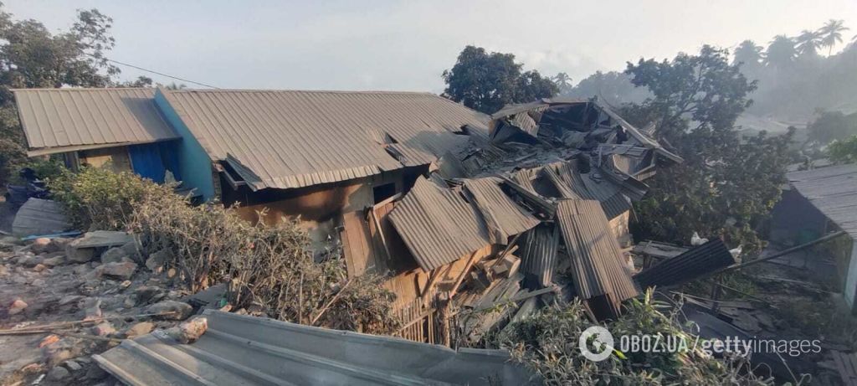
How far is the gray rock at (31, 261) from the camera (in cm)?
588.3
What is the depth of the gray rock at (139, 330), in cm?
368.0
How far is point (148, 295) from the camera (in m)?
4.61
